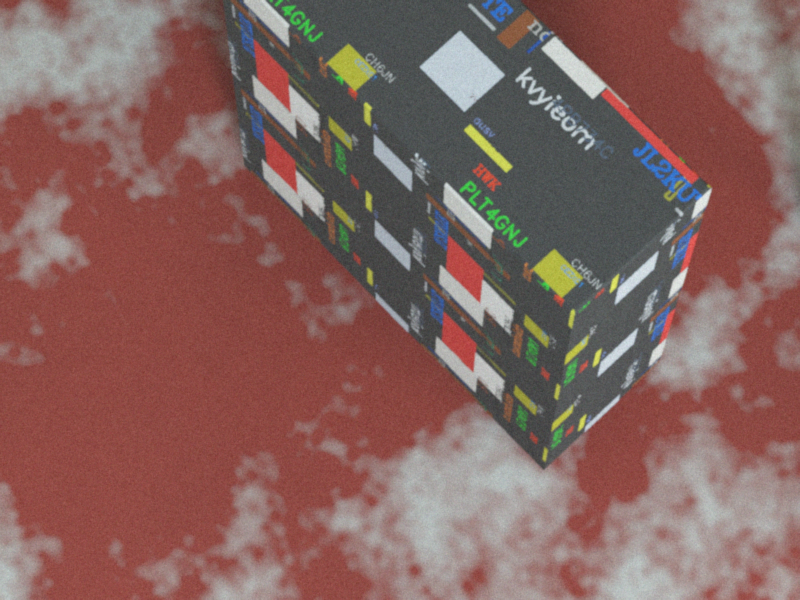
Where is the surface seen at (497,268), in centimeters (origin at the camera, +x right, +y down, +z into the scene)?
(3.1, -1.0, 108.6)

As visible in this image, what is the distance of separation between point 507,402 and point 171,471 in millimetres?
129

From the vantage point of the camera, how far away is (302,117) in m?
1.151

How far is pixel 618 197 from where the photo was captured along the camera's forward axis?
3.479 ft

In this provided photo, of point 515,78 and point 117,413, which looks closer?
point 515,78

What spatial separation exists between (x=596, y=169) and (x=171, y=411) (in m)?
0.259

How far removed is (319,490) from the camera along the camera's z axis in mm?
1254

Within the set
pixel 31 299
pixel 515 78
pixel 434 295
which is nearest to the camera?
pixel 515 78

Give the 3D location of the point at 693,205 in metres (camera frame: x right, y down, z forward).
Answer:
(0.090, -0.029, 1.061)

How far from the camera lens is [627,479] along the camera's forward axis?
1256 mm

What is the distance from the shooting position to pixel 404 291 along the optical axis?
48.13 inches

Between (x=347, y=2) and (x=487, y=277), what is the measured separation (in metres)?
0.101

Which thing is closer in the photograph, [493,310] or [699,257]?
[493,310]

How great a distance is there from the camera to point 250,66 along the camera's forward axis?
1.157 metres

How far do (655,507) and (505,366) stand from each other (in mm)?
106

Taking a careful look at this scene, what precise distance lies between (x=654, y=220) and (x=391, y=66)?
95 millimetres

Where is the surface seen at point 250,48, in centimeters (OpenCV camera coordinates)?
(-4.9, -8.3, 113.8)

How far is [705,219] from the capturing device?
1.283m

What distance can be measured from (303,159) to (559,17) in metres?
0.154

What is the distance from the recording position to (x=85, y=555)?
4.093ft

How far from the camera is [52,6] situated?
1.305 m

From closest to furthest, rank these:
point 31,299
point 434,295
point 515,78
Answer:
point 515,78, point 434,295, point 31,299
